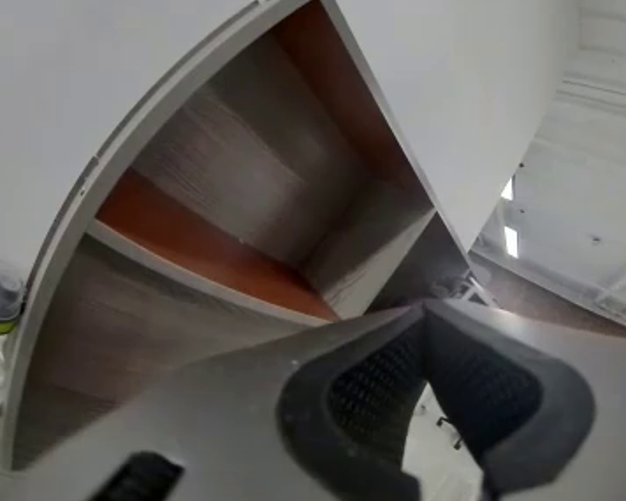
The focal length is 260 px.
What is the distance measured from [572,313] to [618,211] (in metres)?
3.837

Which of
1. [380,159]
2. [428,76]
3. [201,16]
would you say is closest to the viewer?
[201,16]

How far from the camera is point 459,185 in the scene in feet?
2.061

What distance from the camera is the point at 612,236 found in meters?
1.875

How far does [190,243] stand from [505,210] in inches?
172.77

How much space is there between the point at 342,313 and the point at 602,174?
107.66 inches

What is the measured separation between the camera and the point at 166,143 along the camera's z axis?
0.850ft

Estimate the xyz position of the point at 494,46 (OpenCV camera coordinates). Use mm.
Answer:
(416, -486, 407)

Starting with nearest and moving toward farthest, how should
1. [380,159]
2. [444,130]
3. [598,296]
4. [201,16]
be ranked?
[201,16], [380,159], [444,130], [598,296]

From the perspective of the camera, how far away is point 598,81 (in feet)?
2.595

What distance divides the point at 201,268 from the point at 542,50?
1.186m

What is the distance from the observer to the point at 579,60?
2.604 ft

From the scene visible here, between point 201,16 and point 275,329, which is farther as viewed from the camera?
point 275,329

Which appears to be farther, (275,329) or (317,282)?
(275,329)

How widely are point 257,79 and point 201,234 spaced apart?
17.4 cm

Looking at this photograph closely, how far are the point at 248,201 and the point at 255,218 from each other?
0.028 metres

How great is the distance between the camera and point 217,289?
22.7 cm

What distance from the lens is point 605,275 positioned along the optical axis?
264.3cm

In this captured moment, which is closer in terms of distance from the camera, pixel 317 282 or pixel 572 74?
pixel 317 282

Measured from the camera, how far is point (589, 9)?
1.604ft

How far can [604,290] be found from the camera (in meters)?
3.068

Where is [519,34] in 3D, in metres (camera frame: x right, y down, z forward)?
(0.553, -0.602, 0.424)

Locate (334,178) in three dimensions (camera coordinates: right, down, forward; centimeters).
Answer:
(3.1, -10.9, 39.9)
